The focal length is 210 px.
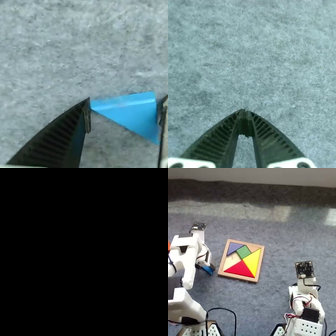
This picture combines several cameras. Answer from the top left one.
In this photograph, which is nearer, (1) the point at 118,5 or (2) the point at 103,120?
(1) the point at 118,5

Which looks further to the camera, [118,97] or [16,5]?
[118,97]

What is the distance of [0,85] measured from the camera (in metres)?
0.12

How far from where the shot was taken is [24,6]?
0.310 ft

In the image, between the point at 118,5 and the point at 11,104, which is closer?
the point at 118,5

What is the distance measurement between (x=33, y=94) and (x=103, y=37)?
0.165 ft

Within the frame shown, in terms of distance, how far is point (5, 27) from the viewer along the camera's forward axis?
10.0 centimetres

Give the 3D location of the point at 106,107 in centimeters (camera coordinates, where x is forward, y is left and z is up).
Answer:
(11.4, -1.2, -1.3)

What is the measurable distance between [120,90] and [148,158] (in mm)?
58

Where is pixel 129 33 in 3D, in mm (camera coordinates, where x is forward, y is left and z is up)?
(97, -21, 24)

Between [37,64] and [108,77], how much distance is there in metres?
0.04

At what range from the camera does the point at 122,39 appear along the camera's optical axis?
99 millimetres

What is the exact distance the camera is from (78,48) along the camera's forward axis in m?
0.10

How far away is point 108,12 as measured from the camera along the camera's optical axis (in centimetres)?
9.3

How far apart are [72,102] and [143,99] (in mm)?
39

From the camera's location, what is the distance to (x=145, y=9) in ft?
0.30

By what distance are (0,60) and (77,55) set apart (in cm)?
3.8

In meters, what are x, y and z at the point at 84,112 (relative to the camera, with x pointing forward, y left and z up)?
(0.114, 0.000, -0.015)

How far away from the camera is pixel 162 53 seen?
0.330 ft

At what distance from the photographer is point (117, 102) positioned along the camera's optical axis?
113 mm

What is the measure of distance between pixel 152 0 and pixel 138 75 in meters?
0.04
